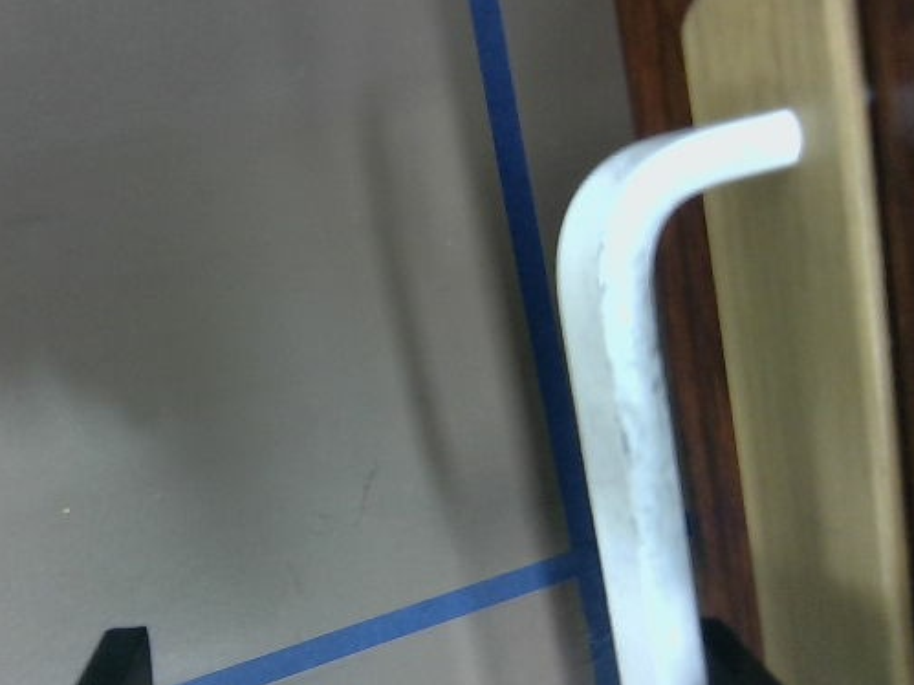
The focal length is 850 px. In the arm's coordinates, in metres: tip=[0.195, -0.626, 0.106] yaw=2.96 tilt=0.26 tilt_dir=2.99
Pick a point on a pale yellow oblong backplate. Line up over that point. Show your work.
Pale yellow oblong backplate: at (770, 26)
Spot straight below the gripper: (288, 484)
Offset right in the image ~ 0.057 m
Offset up in the image ~ 0.109 m
Image right, in the arm's axes = (cos(yaw), sin(yaw)) = (cos(2.96), sin(2.96)) = (-0.984, 0.181)
Image up, in the arm's axes = (-sin(yaw), cos(yaw)) = (-0.181, -0.984)
Move = offset right * image right + offset up * image up = 0.057 * (-0.984, 0.181) + 0.109 * (-0.181, -0.984) = (-0.076, -0.097) m
New position = tip + move = (0.195, -0.626) + (-0.076, -0.097) = (0.119, -0.723) m
Length of the move = sqrt((-0.076)**2 + (-0.097)**2) = 0.123 m
Lined up to begin with (within 0.02 m)? 0.123 >= 0.02, so no
